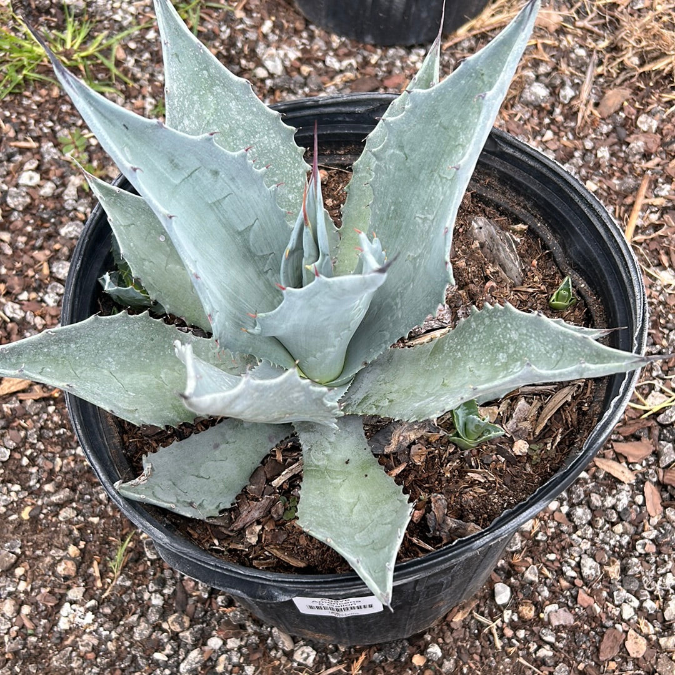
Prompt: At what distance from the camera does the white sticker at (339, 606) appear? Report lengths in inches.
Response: 20.9 inches.

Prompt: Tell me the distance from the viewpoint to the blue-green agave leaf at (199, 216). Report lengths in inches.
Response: 19.0 inches.

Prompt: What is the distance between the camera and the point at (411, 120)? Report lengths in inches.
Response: 19.0 inches.

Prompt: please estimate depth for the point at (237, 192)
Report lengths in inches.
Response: 19.2 inches.

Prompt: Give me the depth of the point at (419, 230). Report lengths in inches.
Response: 19.4 inches.

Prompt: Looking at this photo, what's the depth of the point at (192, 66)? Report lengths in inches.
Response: 20.0 inches.

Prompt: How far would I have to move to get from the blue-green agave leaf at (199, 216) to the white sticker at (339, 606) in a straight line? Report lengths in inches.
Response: 7.8 inches.

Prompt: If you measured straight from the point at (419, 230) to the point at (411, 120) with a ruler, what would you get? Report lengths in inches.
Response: 1.9 inches.

